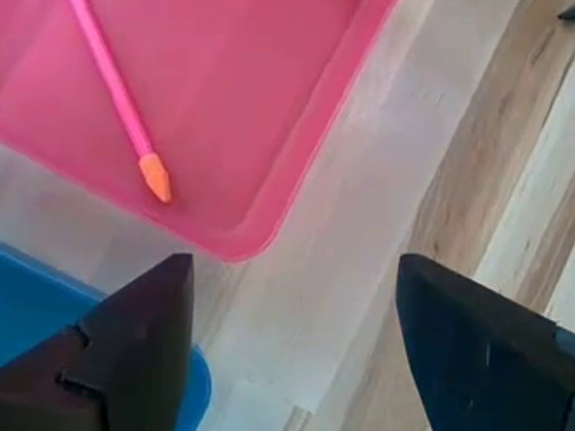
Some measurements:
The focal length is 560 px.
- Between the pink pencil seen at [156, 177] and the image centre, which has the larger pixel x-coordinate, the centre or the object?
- the centre
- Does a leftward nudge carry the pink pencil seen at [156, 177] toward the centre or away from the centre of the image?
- away from the centre
